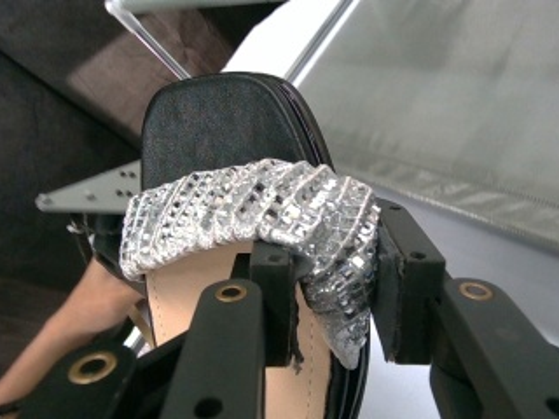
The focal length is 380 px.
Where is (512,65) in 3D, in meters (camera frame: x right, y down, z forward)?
(0.186, -0.115, 0.293)

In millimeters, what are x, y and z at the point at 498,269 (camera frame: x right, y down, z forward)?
(140, 38, 235)

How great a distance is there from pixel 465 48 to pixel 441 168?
125mm

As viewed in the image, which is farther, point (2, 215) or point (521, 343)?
point (2, 215)

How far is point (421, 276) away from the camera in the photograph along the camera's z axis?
2.89 inches

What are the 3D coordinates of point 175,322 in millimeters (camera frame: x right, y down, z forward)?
(-34, 37, 127)

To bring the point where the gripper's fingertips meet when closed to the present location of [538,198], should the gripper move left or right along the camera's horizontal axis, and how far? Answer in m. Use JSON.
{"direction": "right", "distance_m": 0.156}

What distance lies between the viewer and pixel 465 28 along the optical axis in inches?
13.32

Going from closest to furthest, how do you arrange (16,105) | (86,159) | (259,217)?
(259,217) < (16,105) < (86,159)

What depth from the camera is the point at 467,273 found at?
24.4cm

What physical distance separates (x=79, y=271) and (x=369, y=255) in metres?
1.351

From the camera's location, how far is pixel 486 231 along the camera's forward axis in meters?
0.250

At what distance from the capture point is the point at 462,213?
0.263 m

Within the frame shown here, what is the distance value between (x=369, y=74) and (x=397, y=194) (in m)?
0.150

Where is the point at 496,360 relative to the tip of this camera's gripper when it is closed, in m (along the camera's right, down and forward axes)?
(0.017, 0.013, -0.060)

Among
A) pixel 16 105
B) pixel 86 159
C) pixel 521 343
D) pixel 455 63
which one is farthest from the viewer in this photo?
pixel 86 159

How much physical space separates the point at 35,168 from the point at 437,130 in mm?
1138

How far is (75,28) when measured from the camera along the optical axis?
1.077 m

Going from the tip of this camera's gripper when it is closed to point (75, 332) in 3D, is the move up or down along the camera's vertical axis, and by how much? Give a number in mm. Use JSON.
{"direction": "down", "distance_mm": 100}

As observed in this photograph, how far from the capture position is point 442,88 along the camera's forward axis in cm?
32.2

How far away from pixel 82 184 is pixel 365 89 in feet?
0.874

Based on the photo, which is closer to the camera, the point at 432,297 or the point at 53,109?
the point at 432,297

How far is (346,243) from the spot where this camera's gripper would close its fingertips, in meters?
0.023

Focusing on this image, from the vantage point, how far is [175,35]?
3.967ft

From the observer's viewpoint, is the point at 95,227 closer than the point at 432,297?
No

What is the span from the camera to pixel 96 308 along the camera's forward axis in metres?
0.331

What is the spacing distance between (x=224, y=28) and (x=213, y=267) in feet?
4.420
